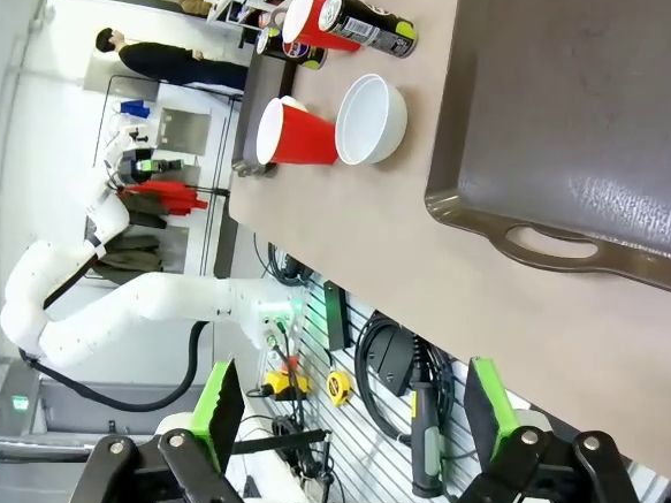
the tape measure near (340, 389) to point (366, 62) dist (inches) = 23.9
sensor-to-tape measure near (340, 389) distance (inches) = 32.0
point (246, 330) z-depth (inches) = 40.2
